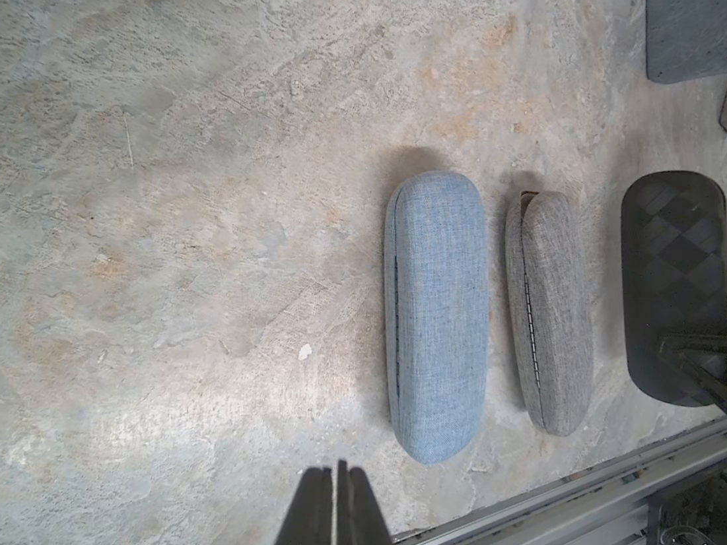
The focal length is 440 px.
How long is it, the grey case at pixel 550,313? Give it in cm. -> About 15.3 centimetres.
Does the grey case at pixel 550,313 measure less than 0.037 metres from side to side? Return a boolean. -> False
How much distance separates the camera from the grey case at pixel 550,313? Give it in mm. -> About 277 millimetres.
